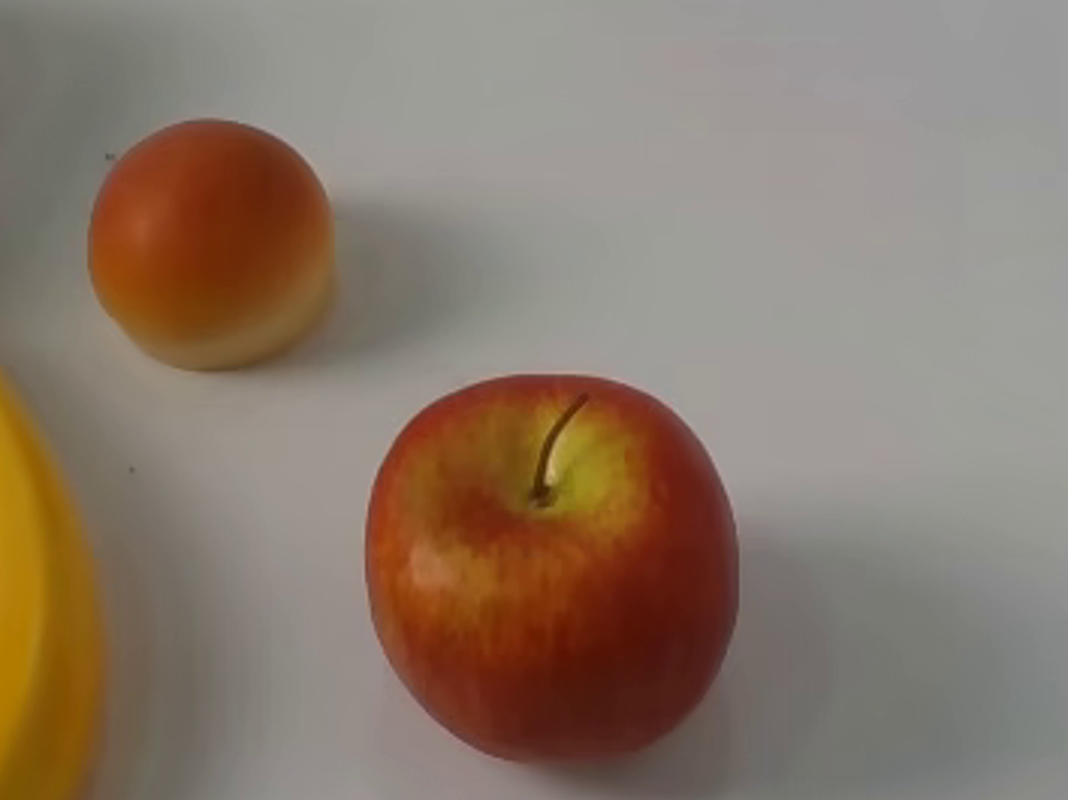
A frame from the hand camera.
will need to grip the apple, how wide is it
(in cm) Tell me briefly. 7.4 cm
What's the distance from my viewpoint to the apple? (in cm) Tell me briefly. About 35.0 cm from the camera.
